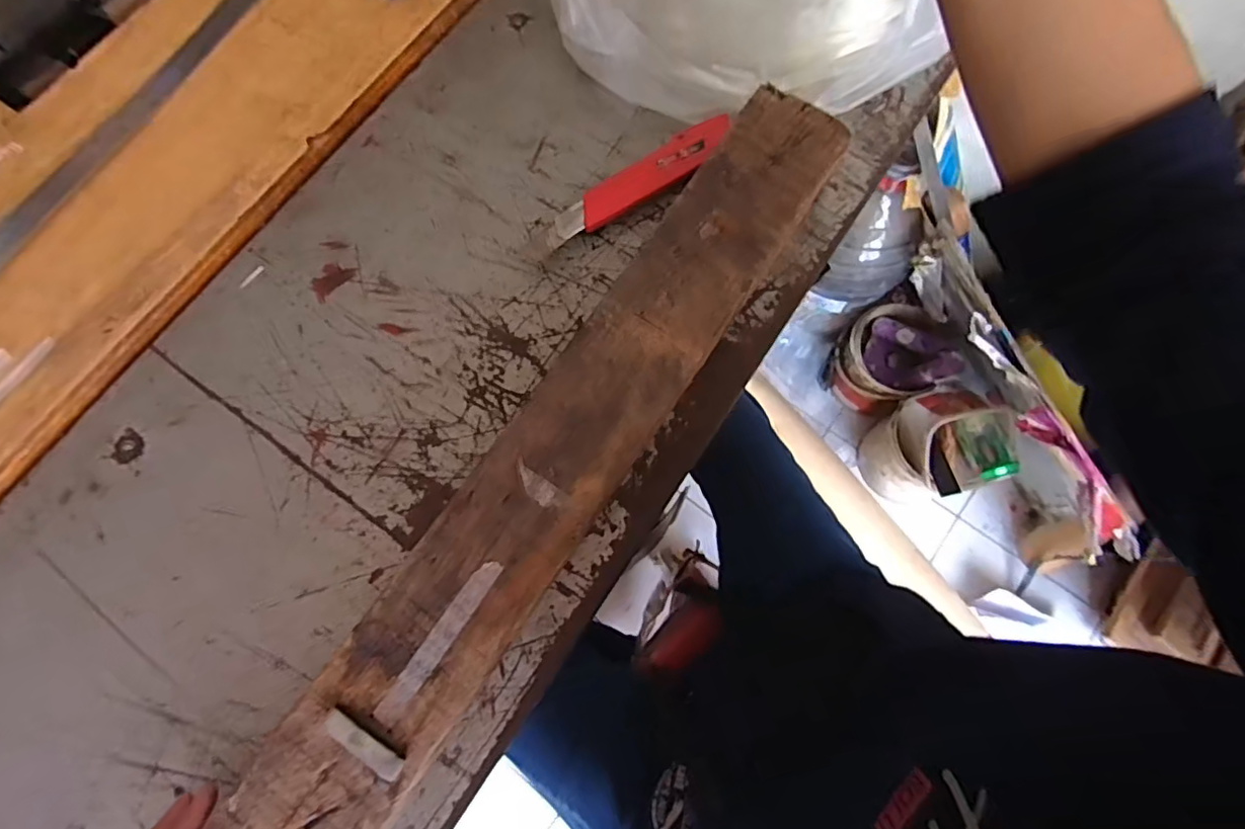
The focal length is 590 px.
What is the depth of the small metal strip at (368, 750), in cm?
27.8
